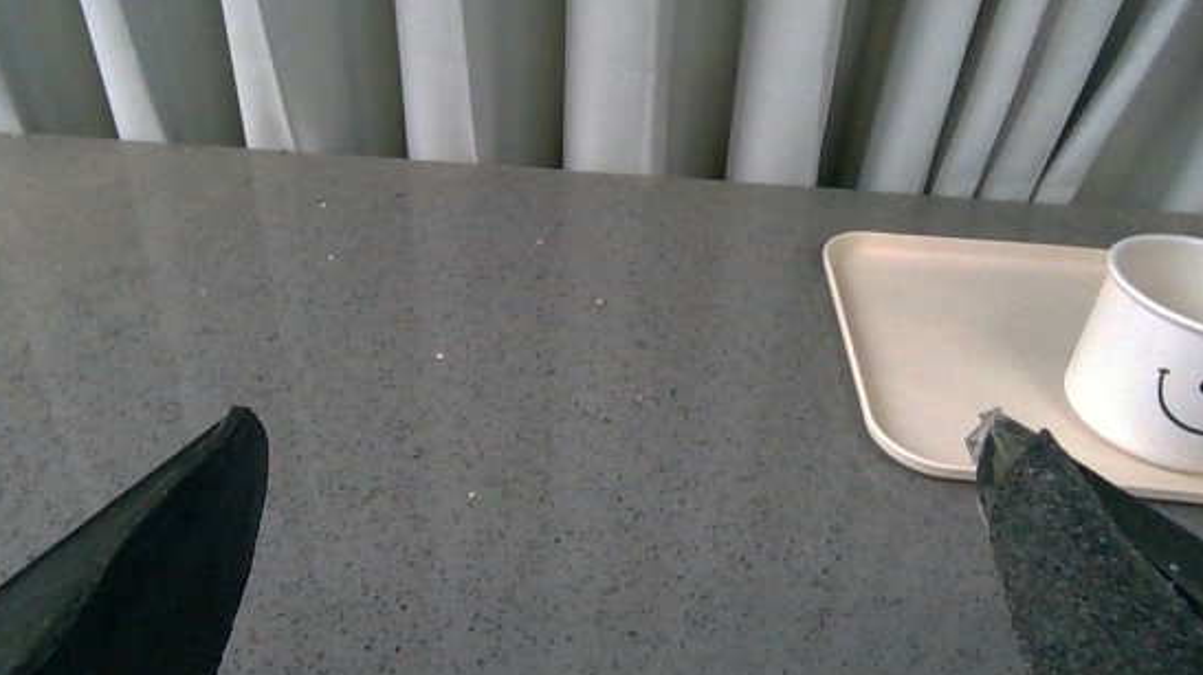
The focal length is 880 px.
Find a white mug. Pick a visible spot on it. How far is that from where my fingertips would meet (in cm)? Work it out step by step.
Where the fingertips would meet: at (611, 441), depth ≈ 10.2 cm
White mug: at (1155, 366), depth ≈ 39.9 cm
Forward = object depth - fingertip depth = 39.9 - 10.2 = 29.7 cm
Right of the fingertips ≈ 27.6 cm
Down from the fingertips ≈ 2.9 cm
Total distance = √(forward² + right² + down²) = √(29.7² + 27.6² + 2.9²) = 40.6 cm
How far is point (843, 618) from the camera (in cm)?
35.5
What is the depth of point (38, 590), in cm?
6.9
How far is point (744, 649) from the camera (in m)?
0.343
